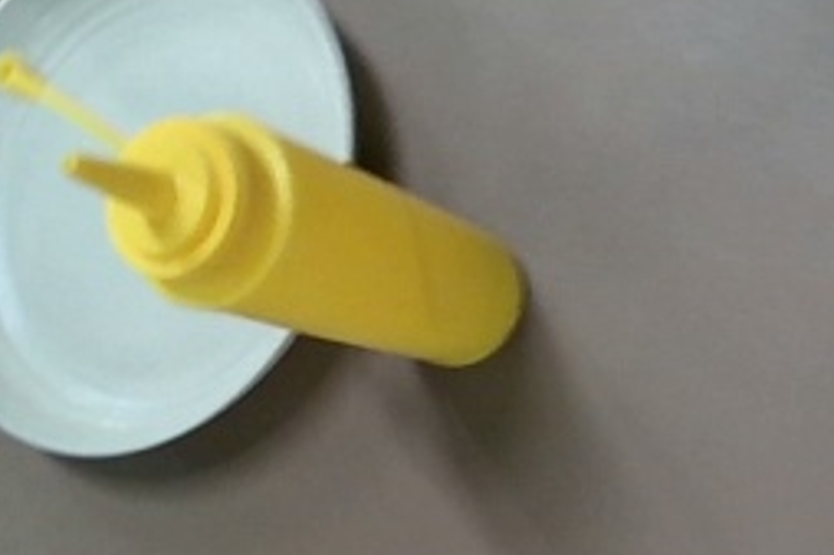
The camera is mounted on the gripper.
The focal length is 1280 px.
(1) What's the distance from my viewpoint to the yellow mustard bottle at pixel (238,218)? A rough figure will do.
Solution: Roughly 11 in from the viewpoint.
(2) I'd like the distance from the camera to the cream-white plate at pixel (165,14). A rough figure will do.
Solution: The camera is 19 in from the cream-white plate at pixel (165,14).
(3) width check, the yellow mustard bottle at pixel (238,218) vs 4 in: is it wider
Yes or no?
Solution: No
